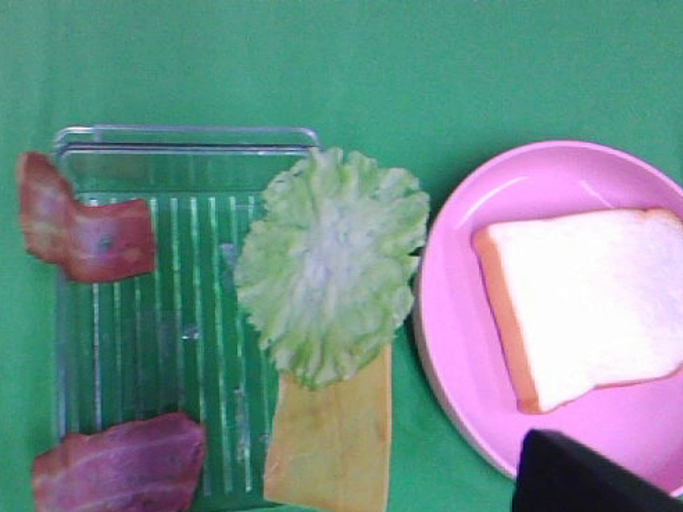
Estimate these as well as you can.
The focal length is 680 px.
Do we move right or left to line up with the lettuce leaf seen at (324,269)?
Right for the lettuce leaf seen at (324,269).
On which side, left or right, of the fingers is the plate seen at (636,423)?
Right, judging by the image.
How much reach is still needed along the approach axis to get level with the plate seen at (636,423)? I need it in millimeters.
That'd be 246 millimeters.
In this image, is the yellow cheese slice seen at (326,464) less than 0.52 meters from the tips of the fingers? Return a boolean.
true
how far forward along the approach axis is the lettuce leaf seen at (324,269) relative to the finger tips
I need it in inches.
I'd say 8.5 inches.
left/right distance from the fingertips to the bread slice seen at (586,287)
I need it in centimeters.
Roughly 19.8 centimeters to the right.
